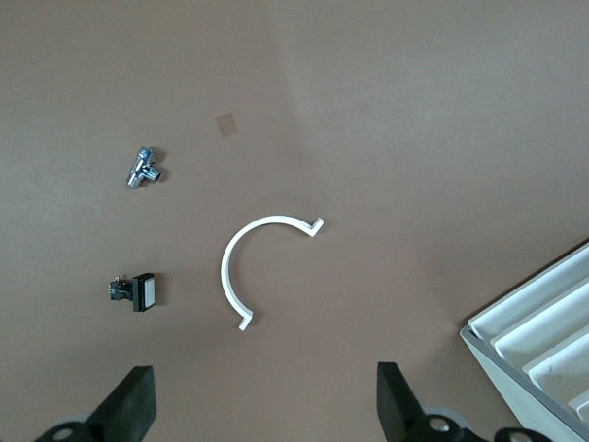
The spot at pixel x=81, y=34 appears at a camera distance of 52 cm.
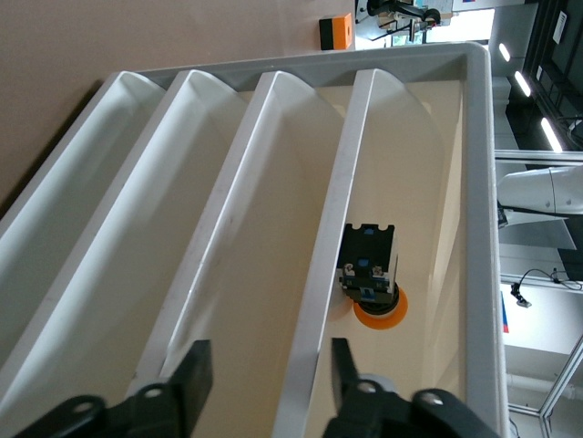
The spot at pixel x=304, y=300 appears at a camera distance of 16 cm.
